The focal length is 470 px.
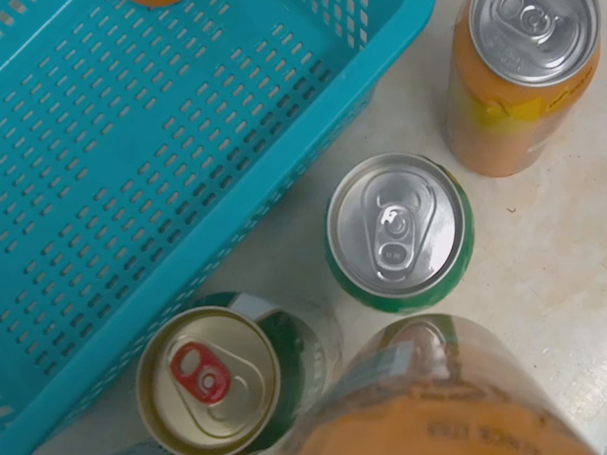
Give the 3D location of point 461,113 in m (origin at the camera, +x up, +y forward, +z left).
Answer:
(0.053, 0.220, -0.079)

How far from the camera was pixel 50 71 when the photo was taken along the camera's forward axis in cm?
36.2

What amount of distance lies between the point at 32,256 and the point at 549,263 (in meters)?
0.325

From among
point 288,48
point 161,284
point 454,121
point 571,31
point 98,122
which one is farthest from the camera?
point 98,122

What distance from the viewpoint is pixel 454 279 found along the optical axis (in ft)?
0.581

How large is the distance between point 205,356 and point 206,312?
0.015 metres

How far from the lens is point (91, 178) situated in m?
0.341

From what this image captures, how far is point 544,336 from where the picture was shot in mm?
257

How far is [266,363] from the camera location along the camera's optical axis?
18.6cm

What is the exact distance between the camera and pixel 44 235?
343mm

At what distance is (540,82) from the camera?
0.171 meters

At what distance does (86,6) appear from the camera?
36.0 centimetres

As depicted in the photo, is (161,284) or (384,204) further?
(161,284)

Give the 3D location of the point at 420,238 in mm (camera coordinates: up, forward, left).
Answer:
(-4, 177, -46)

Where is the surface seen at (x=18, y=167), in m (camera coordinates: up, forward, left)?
(0.035, 0.355, 0.174)

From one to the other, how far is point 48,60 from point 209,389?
269 millimetres

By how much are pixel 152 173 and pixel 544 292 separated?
0.258 metres

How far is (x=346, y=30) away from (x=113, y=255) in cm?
19.5

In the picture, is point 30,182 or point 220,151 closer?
point 220,151

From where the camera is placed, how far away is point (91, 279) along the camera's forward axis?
33.0 centimetres

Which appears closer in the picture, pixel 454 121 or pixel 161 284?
pixel 161 284

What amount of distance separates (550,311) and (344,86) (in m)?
0.178

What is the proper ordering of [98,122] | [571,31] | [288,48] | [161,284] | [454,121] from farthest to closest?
[98,122] → [288,48] → [454,121] → [161,284] → [571,31]
